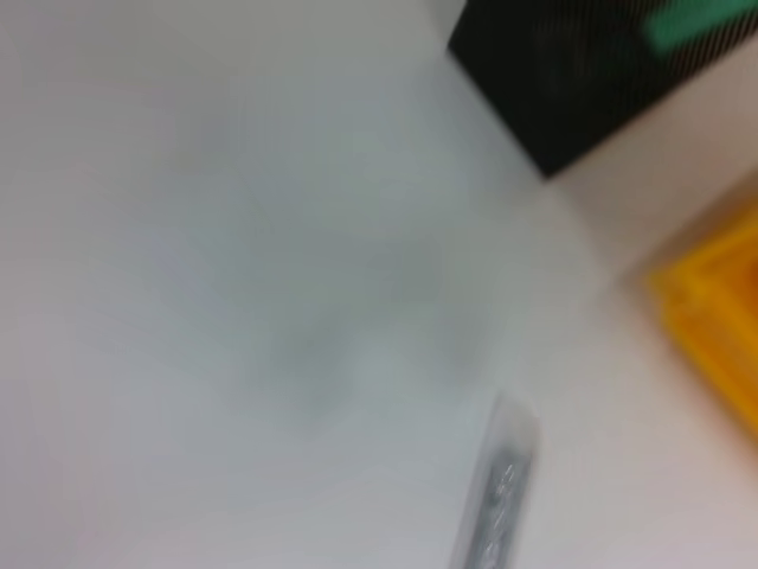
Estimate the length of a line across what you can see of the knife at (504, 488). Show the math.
Actual size ≈ 2.1 cm
Edge pixels: (472, 480), (525, 494)
Size in the image = √((525 − 472)² + (494 − 480)²) = 55 px
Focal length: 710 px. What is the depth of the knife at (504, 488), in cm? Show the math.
Depth = focal length × actual size ÷ size in the image = 710 × 2.1 ÷ 55 = 27.1 cm
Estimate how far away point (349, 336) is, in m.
0.278
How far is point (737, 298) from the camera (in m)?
0.233
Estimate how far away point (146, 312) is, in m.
0.270
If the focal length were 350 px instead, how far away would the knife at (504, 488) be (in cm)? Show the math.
Depth = focal length × actual size ÷ size in the image = 350 × 2.1 ÷ 55 = 13.4 cm
